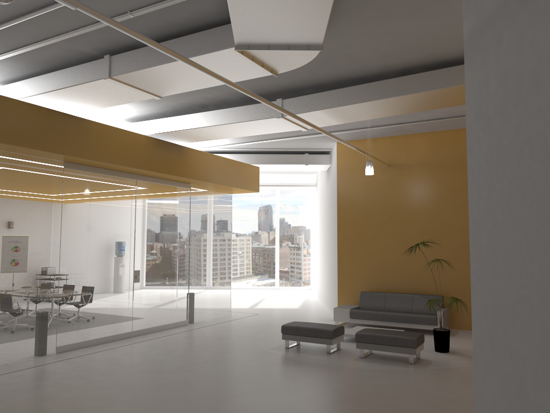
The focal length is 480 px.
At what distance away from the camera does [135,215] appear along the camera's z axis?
975 centimetres

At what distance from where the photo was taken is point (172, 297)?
34.7ft

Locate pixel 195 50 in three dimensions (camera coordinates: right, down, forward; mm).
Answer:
(-958, -1886, 5757)

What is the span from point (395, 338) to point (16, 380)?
5.52m

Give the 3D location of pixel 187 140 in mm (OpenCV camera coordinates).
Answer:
(-1840, -1399, 10042)

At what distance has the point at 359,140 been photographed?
1201 centimetres

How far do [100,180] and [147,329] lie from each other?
10.7 ft

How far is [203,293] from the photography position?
1154 centimetres

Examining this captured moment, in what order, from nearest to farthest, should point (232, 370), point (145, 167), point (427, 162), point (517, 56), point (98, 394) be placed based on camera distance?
1. point (517, 56)
2. point (98, 394)
3. point (232, 370)
4. point (145, 167)
5. point (427, 162)

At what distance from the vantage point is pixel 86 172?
872 centimetres

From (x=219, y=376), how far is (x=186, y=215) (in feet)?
16.6

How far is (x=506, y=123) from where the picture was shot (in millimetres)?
3418

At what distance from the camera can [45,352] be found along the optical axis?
7879 mm

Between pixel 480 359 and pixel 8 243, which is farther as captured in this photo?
pixel 8 243

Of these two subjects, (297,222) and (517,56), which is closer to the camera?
(517,56)

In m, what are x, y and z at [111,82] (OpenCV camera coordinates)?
(-2.26, -1.72, 6.61)

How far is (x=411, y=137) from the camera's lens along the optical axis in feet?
37.2

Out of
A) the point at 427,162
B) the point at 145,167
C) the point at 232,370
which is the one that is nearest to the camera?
the point at 232,370

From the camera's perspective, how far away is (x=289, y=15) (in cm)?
472

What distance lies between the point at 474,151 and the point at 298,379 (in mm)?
4065

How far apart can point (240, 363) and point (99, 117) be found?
232 inches

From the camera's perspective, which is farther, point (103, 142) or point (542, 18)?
point (103, 142)

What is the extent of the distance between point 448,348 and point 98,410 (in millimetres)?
5778
